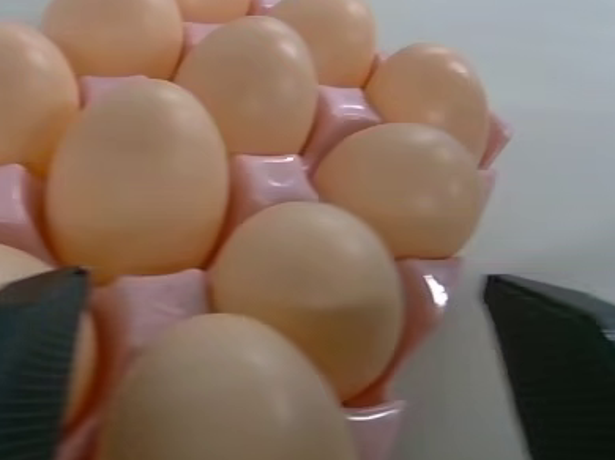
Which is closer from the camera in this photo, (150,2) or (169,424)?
(169,424)

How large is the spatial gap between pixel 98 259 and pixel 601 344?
0.295 ft

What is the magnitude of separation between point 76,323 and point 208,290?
35 mm

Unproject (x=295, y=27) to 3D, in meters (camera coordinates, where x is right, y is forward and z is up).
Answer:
(-0.004, 0.197, 0.063)

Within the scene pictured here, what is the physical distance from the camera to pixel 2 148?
0.13 m

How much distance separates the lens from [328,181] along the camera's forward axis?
153 mm

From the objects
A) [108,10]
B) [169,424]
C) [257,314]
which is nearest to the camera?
[169,424]

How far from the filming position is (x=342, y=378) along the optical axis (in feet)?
0.39

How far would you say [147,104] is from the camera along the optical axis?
5.20 inches

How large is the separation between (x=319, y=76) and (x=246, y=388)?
0.426 feet

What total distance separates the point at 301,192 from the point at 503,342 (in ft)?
0.20

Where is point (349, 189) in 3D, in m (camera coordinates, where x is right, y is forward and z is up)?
(0.009, 0.149, 0.009)

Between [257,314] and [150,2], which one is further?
[150,2]

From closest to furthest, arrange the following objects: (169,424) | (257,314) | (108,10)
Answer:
1. (169,424)
2. (257,314)
3. (108,10)

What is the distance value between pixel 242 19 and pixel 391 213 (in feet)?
0.23

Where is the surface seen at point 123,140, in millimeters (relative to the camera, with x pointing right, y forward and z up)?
(-38, 126, 19)

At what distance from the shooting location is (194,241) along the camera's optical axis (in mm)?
128

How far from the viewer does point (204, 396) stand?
8.5 cm

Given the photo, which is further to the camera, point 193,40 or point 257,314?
point 193,40

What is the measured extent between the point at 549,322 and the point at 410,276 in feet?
0.18

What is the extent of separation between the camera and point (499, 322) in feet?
0.33

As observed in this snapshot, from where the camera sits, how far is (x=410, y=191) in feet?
0.49

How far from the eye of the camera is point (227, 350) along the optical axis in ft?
0.30
